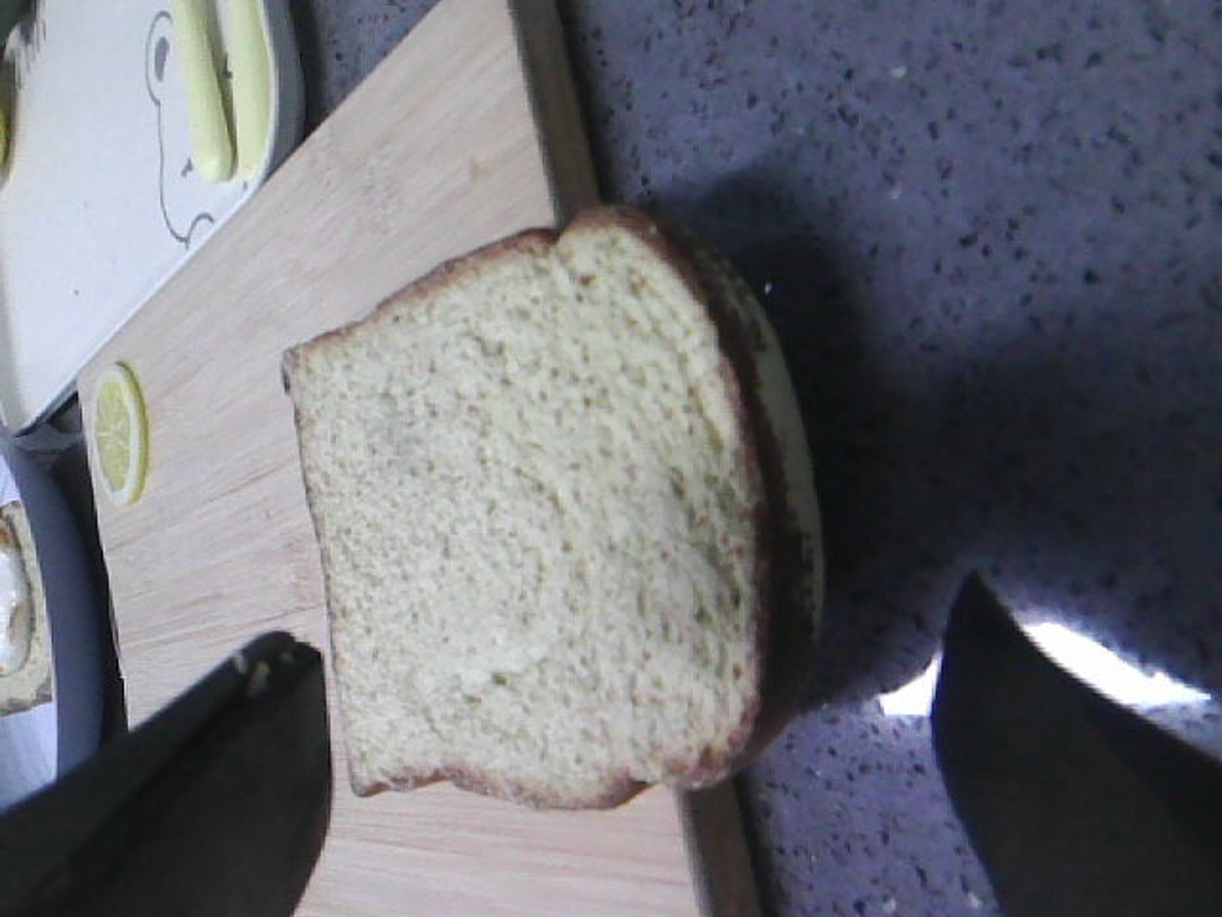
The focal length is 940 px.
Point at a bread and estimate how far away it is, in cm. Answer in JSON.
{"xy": [537, 518], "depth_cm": 18.2}
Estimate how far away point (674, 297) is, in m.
0.156
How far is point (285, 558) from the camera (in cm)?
29.9
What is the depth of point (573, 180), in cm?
20.6
